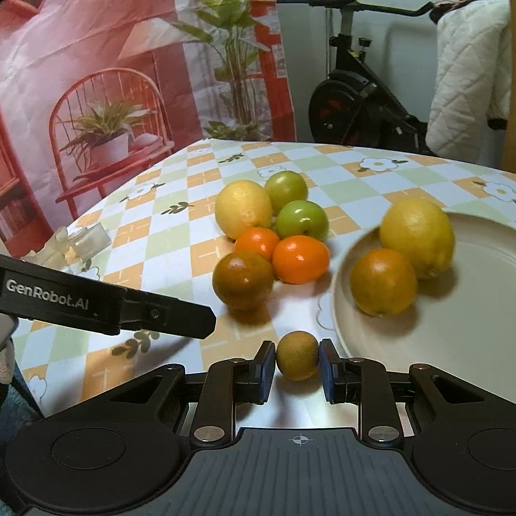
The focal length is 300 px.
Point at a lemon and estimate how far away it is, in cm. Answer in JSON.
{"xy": [243, 208], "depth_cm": 25.2}
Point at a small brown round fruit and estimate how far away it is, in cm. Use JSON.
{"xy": [298, 355], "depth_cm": 13.6}
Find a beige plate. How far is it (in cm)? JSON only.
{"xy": [509, 317], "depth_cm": 17.0}
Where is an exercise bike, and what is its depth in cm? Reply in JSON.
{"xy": [349, 99], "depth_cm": 106.6}
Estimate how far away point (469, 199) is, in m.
0.302
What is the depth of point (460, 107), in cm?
56.9
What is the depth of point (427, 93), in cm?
104.3
